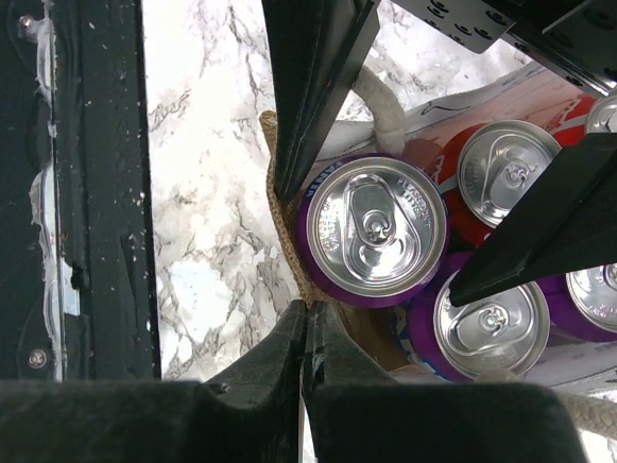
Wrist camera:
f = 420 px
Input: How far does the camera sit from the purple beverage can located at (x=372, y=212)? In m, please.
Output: About 0.153 m.
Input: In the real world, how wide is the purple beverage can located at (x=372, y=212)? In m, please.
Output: About 0.056 m.
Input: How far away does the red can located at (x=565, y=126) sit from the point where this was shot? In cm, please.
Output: About 20.5 cm.
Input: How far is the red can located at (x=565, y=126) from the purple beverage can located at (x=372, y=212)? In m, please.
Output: About 0.124 m.
